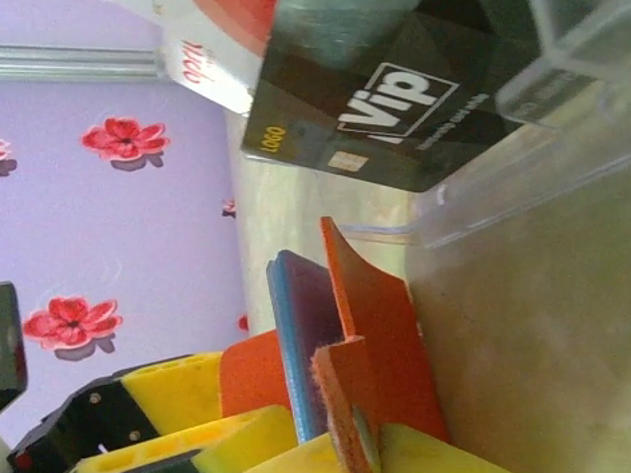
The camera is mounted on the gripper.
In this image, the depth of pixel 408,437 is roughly 8 cm.
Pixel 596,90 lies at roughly 9 cm from the camera.
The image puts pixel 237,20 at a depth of 11 cm.
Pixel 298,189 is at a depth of 33 cm.
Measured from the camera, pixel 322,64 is 10 cm away.
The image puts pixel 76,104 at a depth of 81 cm.
